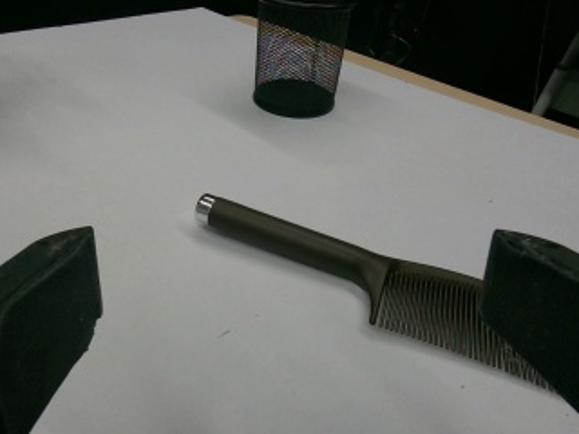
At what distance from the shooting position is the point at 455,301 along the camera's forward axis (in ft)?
0.668

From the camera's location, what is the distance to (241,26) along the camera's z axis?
0.597 m

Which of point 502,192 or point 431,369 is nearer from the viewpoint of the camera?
point 431,369

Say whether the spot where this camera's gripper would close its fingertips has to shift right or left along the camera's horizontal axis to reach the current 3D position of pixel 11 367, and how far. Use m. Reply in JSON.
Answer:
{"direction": "left", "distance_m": 0.039}

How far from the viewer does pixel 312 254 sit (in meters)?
0.220

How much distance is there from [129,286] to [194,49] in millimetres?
392

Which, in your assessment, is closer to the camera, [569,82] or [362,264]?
[362,264]

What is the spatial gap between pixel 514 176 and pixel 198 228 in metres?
0.259

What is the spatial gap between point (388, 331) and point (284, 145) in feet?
0.607

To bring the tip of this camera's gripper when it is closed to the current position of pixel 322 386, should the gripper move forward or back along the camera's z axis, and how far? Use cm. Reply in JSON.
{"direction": "forward", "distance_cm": 6.3}

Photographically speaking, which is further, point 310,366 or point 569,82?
point 569,82

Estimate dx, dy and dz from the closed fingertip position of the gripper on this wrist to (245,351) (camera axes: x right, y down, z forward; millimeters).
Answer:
(-20, 57, 70)

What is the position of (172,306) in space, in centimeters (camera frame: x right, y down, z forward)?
(-6.0, 4.6, 19.7)

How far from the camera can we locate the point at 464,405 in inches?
7.00

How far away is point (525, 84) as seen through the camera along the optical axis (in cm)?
176.4

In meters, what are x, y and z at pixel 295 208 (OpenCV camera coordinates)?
(0.004, -0.006, 0.270)

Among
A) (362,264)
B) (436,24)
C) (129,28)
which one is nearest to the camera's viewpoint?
(362,264)

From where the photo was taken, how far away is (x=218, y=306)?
7.90 inches

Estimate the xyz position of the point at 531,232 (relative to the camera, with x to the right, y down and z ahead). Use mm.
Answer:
(162, 10, 279)

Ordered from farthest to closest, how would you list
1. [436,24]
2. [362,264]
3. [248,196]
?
1. [436,24]
2. [248,196]
3. [362,264]

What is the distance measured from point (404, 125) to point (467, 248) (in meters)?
0.167

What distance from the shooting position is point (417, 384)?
0.599 ft

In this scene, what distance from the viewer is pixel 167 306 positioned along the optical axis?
19.6 cm

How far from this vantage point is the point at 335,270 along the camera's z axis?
0.721 feet

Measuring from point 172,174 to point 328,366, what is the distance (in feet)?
0.580

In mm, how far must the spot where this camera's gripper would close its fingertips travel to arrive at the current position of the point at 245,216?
116

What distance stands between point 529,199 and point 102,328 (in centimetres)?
30.5
